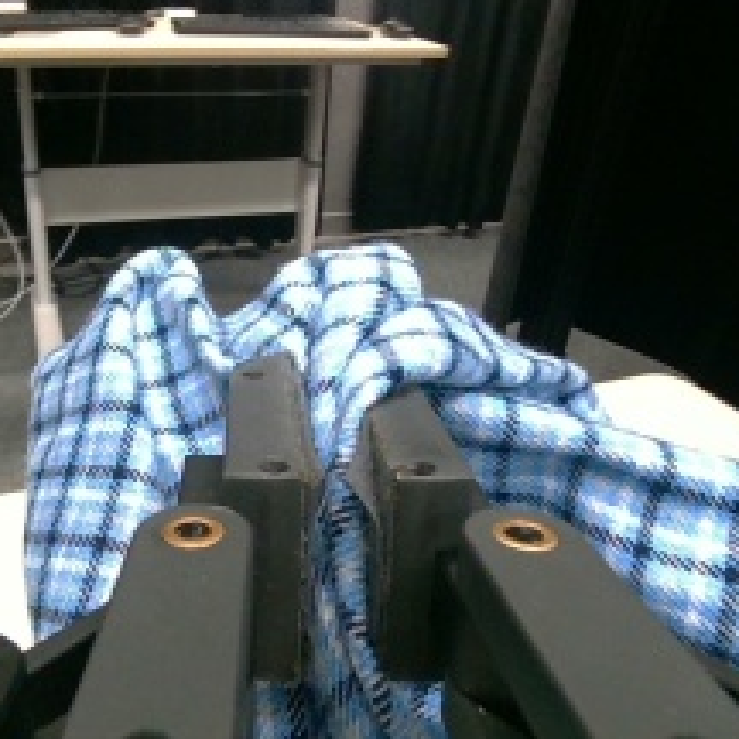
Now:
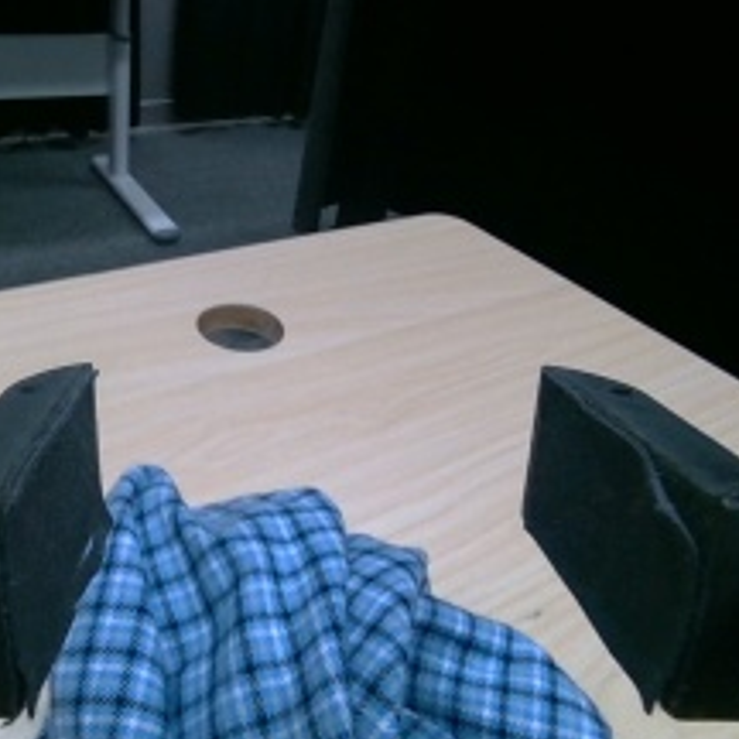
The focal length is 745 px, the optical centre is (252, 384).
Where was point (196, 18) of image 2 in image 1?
[378, 139]
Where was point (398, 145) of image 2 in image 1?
[586, 269]
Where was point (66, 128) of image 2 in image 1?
[253, 238]
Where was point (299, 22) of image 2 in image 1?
[477, 139]
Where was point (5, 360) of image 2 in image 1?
hidden
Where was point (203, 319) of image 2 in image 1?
hidden
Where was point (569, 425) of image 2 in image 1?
on the gripper
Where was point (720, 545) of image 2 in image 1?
on the gripper
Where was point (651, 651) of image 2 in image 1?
on the gripper
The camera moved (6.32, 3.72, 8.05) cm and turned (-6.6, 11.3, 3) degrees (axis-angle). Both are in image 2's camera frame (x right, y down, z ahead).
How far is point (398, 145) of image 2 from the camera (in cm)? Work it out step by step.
Same point in image 1: (586, 269)
Lens distortion: small
Corrected for the turn = (586, 269) rotated by (6.6, -11.3, -3) degrees = (420, 176)
Shift in y = 176 - 145 = 31 px
Pixels from centre = 176 - 384 = -208 px
Depth = (focal length · move down - pixels from centre · move ahead) / shift = (745 · 3.72 - (-208) · 8.05) / 31 = (2771.4 - (-1674.4)) / 31 = 4445.8 / 31 = 143.4 cm
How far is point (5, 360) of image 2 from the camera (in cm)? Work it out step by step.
Same point in image 1: hidden, so can't triangulate
Estimated depth ≈ 37.5 cm
